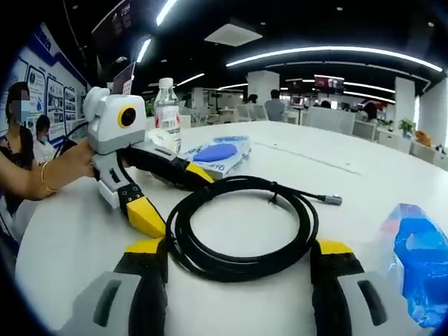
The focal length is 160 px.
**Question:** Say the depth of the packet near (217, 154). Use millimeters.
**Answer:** Roughly 318 mm from the viewpoint.

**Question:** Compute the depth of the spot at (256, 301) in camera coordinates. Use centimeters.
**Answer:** It's roughly 7.7 cm from the lens.

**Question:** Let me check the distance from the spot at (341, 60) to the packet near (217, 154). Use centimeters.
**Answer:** roughly 555.4 cm

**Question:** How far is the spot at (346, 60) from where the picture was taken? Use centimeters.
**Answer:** Around 298.2 cm.

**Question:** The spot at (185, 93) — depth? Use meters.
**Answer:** I'd say 5.174 m.

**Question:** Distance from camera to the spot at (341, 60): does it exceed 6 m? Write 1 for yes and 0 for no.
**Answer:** 0

